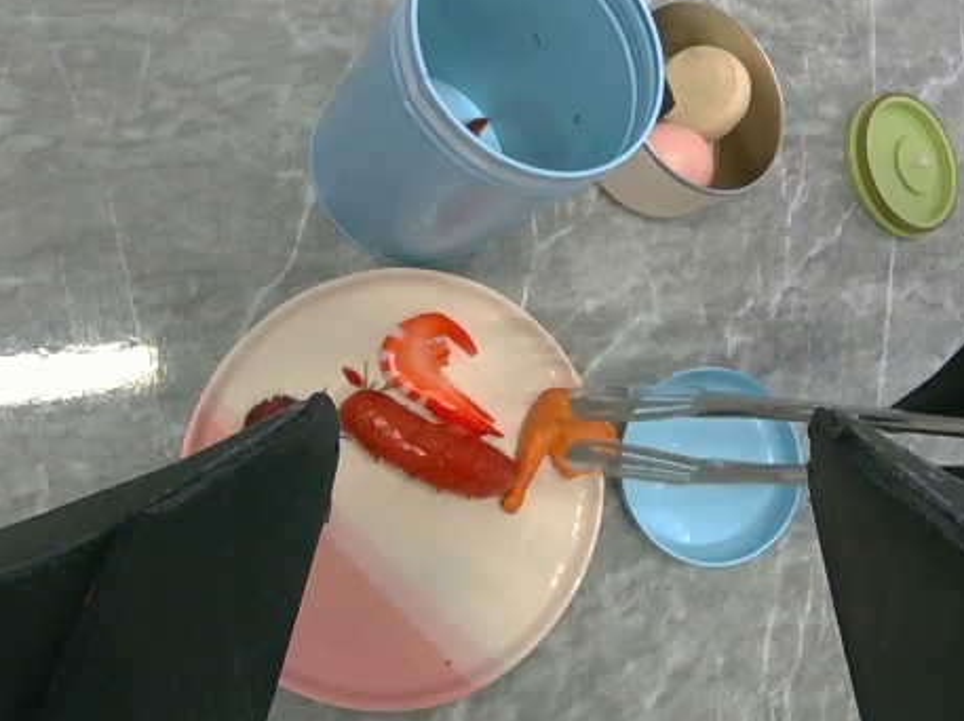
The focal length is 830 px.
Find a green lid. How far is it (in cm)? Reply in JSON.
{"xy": [903, 163], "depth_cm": 63.2}
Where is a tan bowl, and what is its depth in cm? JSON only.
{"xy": [640, 184], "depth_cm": 47.1}
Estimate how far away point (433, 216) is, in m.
0.355
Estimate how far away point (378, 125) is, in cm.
31.9
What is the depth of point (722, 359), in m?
0.528
